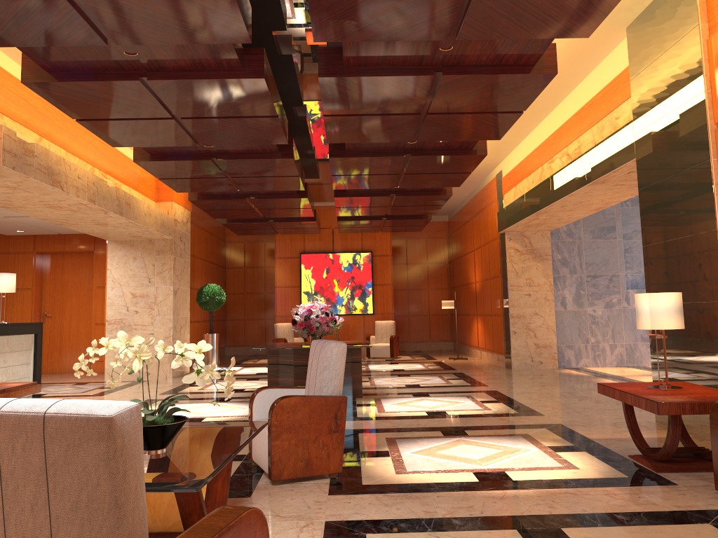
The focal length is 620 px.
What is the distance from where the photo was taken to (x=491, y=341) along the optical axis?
13739mm

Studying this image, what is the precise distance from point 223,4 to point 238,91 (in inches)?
65.5

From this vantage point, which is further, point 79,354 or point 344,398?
point 79,354

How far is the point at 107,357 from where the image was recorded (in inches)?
476

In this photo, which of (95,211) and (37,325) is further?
(37,325)

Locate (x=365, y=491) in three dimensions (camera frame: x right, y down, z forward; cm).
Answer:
(4, 163, 409)

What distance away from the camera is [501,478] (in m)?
4.34

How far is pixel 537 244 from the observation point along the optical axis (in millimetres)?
12465

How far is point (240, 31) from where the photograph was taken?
4.65m

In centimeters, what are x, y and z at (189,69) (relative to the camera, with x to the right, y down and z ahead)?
(-151, -157, 556)

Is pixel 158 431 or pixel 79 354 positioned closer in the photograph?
pixel 158 431

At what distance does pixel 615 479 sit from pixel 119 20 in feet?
15.5

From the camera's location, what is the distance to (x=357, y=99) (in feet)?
20.3

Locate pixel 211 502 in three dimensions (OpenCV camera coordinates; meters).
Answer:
(-0.80, 1.41, 3.38)

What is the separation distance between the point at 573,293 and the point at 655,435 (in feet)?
23.2

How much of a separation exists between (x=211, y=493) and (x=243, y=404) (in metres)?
4.97

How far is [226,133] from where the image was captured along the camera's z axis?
7206mm

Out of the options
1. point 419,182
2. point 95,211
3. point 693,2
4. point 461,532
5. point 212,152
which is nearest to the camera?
point 461,532

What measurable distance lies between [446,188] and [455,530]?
27.9 ft

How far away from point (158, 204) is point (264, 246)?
7026 millimetres

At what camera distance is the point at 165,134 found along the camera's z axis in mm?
7175

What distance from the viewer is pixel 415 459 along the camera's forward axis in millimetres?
4958

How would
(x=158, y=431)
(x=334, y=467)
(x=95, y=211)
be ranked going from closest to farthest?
(x=158, y=431) → (x=334, y=467) → (x=95, y=211)
